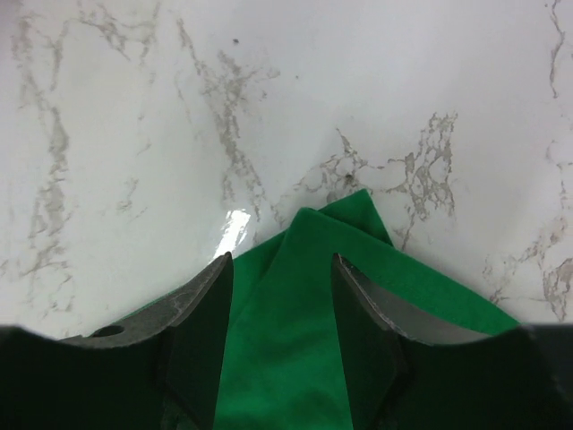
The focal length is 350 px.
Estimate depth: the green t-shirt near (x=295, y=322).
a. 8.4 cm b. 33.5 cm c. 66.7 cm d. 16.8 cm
d

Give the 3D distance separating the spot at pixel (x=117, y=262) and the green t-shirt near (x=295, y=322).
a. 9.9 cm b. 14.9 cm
a

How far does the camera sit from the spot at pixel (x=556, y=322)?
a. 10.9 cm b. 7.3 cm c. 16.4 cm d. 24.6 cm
c

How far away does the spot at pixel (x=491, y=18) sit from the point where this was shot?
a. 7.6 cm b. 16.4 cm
b

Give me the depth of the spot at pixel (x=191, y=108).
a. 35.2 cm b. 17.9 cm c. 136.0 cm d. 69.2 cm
b

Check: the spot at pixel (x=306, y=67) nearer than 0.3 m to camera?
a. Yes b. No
a

